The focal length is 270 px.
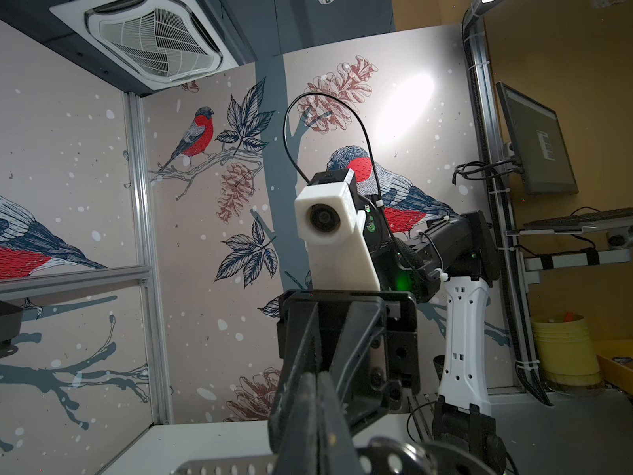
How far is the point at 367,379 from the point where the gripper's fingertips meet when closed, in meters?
0.08

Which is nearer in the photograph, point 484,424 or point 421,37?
point 484,424

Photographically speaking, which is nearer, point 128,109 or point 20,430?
point 20,430

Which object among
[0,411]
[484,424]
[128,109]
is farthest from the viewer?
[128,109]

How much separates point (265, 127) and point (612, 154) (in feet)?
3.08

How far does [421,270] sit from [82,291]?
772 millimetres

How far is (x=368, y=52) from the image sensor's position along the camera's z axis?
0.73m

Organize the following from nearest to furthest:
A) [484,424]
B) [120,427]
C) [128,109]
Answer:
[484,424], [120,427], [128,109]

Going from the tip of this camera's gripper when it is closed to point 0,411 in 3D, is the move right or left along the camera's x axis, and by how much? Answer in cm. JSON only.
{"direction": "left", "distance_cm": 57.4}

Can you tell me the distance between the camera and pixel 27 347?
533 mm

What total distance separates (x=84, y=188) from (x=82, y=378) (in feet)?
1.42

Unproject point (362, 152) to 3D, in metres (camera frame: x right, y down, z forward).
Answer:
(0.124, -0.218, 0.731)

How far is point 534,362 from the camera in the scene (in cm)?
66.4

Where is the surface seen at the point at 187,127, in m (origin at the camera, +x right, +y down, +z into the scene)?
(-0.396, -0.314, 0.806)

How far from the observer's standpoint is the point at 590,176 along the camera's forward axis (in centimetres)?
72.1

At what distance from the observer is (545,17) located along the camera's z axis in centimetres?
73.0

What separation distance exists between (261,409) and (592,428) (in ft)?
2.48

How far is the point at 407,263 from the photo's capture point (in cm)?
30.8

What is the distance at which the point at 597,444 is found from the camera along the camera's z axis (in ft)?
1.66

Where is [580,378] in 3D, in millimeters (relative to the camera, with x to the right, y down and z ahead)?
(605, 302, 625)

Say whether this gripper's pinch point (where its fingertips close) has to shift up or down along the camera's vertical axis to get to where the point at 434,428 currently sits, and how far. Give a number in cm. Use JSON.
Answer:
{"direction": "down", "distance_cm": 22.1}

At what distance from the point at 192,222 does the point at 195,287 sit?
18.3 centimetres

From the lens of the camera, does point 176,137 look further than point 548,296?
Yes

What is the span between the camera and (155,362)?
811mm

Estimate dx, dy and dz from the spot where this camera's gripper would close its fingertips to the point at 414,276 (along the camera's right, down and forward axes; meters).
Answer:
(0.112, -0.008, 0.212)

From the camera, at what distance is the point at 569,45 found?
723 millimetres

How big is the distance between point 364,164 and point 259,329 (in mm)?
531
